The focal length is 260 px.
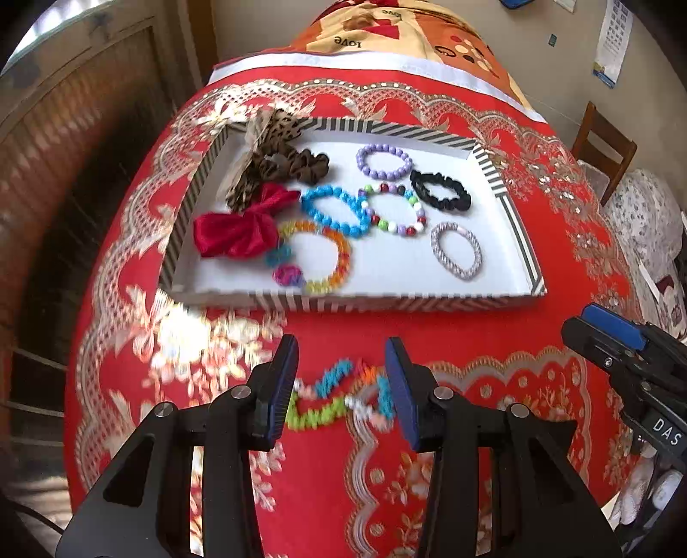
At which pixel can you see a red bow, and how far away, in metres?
(241, 228), 0.204 metres

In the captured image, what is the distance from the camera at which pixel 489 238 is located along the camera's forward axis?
25.2cm

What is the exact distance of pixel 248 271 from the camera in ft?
0.705

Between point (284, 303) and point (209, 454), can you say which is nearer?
point (209, 454)

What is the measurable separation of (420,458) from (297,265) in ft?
0.603

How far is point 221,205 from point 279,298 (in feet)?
0.454

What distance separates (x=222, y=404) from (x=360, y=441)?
0.133 metres

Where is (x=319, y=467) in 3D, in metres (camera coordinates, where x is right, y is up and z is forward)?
(-0.015, -0.132, 0.155)

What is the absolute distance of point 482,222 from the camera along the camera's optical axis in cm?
26.1

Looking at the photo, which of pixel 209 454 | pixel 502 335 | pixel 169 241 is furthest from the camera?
pixel 502 335

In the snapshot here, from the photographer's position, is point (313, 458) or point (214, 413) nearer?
point (214, 413)

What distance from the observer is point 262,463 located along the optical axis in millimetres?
152

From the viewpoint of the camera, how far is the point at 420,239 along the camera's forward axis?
242 mm

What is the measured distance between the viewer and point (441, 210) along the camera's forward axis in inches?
10.33

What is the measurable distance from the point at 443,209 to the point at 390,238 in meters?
0.078

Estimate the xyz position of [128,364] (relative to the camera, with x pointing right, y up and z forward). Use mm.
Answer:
(-188, -73, 170)

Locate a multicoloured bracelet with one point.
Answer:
(338, 403)

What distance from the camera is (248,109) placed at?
0.324m

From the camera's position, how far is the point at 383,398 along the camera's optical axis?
175 mm

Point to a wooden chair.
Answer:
(601, 146)
